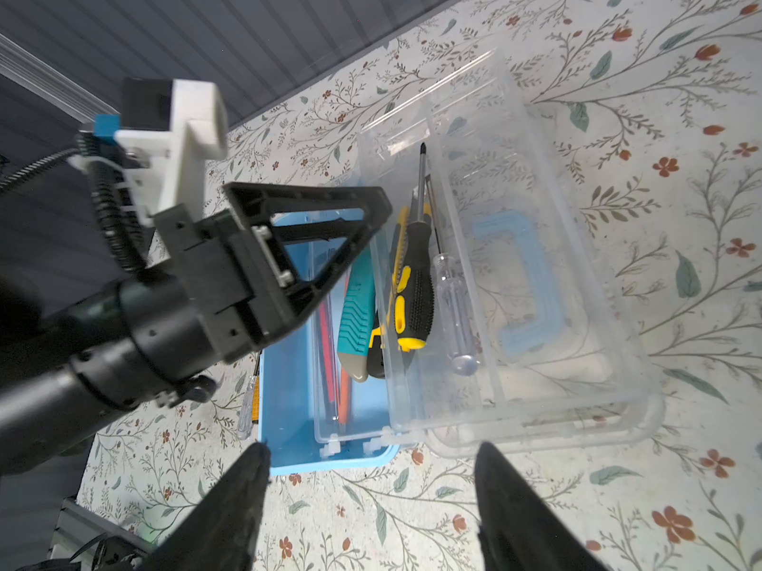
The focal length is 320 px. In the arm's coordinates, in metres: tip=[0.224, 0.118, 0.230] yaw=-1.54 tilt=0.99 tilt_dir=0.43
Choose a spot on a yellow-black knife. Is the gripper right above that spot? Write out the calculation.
Yellow-black knife: at (377, 340)
Where the gripper would land: (504, 438)
Offset right in the picture ≈ -0.069 m
Offset up in the picture ≈ 0.068 m
Picture right, in the arm's axes = (cos(yaw), sin(yaw)) = (cos(-1.54), sin(-1.54)) = (0.031, -1.000)
Picture up, in the arm's axes = (-sin(yaw), cos(yaw)) = (1.000, 0.031)
Move = offset right * picture right + offset up * picture up = -0.069 * (0.031, -1.000) + 0.068 * (1.000, 0.031) = (0.066, 0.071) m
Target = tip + move = (0.224, 0.118) + (0.066, 0.071) = (0.290, 0.189) m
Length of the move = sqrt(0.066^2 + 0.071^2) = 0.097 m
Lined up (within 0.02 m)? 0.097 >= 0.02, so no
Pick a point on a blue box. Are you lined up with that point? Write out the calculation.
Blue box: at (285, 434)
Where the gripper would land: (504, 438)
Offset right in the picture ≈ -0.211 m
Offset up in the picture ≈ 0.003 m
Picture right, in the arm's axes = (cos(yaw), sin(yaw)) = (cos(-1.54), sin(-1.54)) = (0.031, -1.000)
Picture up, in the arm's axes = (-sin(yaw), cos(yaw)) = (1.000, 0.031)
Move = offset right * picture right + offset up * picture up = -0.211 * (0.031, -1.000) + 0.003 * (1.000, 0.031) = (-0.004, 0.211) m
Target = tip + move = (0.224, 0.118) + (-0.004, 0.211) = (0.220, 0.329) m
Length of the move = sqrt((-0.004)^2 + 0.211^2) = 0.211 m
Lined up (within 0.02 m)? 0.211 >= 0.02, so no
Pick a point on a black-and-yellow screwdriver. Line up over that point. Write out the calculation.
Black-and-yellow screwdriver: at (413, 276)
Where the gripper would land: (504, 438)
Offset right in the picture ≈ -0.019 m
Offset up in the picture ≈ 0.095 m
Picture right, in the arm's axes = (cos(yaw), sin(yaw)) = (cos(-1.54), sin(-1.54)) = (0.031, -1.000)
Picture up, in the arm's axes = (-sin(yaw), cos(yaw)) = (1.000, 0.031)
Move = offset right * picture right + offset up * picture up = -0.019 * (0.031, -1.000) + 0.095 * (1.000, 0.031) = (0.094, 0.022) m
Target = tip + move = (0.224, 0.118) + (0.094, 0.022) = (0.318, 0.140) m
Length of the move = sqrt(0.094^2 + 0.022^2) = 0.097 m
Lined up before the move (within 0.02 m)? 0.097 >= 0.02, so no
